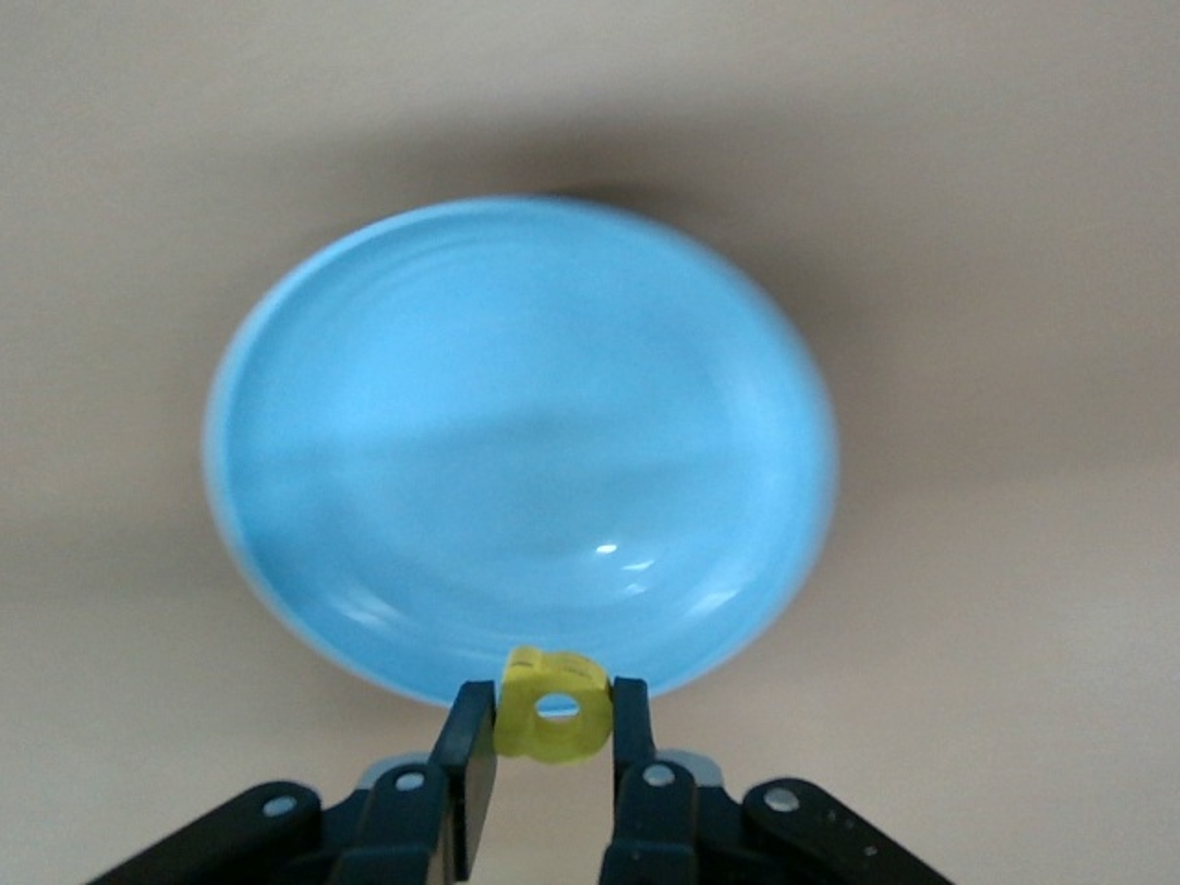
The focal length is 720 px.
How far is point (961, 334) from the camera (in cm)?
23.7
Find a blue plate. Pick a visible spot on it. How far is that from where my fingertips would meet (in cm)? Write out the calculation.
Where the fingertips would meet: pixel (550, 720), depth ~ 16.4 cm
Blue plate: pixel (509, 423), depth ~ 24.2 cm
Forward = object depth - fingertip depth = 24.2 - 16.4 = 7.8 cm
Right of the fingertips ~ -1.9 cm
Down from the fingertips ~ -7.2 cm
Distance = sqrt(forward**2 + right**2 + down**2) = sqrt(7.8**2 + (-1.9)**2 + (-7.2)**2) = 10.8 cm
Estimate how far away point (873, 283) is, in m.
0.23
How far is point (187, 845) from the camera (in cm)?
9.9
